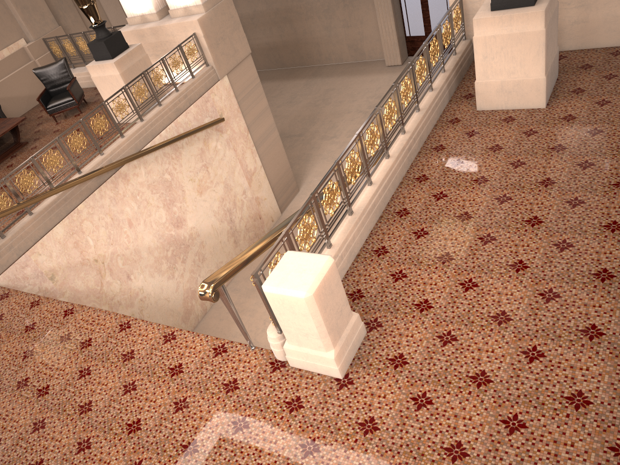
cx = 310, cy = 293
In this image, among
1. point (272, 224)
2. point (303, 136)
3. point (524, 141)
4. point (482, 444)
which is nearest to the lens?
point (482, 444)

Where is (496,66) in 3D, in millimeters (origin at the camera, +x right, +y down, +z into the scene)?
(1892, -2311, 5420)

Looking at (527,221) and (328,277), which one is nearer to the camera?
(328,277)

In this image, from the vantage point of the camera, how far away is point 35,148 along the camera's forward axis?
29.8 feet

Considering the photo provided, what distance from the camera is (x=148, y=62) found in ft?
27.6

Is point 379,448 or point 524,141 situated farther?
point 524,141

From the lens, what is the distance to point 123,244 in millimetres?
7686

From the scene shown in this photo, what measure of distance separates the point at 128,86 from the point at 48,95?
3264 mm

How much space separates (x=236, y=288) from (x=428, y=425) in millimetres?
6761

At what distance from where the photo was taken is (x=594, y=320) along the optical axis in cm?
350

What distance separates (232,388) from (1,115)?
8422 mm

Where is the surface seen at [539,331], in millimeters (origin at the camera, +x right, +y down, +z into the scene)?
(1536, 252, 3566)

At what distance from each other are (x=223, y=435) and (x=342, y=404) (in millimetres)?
858

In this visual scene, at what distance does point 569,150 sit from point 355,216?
2.08 meters

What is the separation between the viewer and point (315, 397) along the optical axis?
3701mm

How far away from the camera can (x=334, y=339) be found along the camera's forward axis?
361 centimetres

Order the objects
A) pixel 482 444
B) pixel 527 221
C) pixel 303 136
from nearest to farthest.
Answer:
pixel 482 444, pixel 527 221, pixel 303 136

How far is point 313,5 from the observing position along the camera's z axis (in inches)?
592

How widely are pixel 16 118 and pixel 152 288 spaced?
3.95m

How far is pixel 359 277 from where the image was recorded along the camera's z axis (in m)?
4.46

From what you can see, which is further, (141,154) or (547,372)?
(141,154)

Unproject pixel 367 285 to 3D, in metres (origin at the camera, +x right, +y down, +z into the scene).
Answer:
(0.47, -0.07, 4.35)

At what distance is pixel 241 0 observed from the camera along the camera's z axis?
52.3 feet
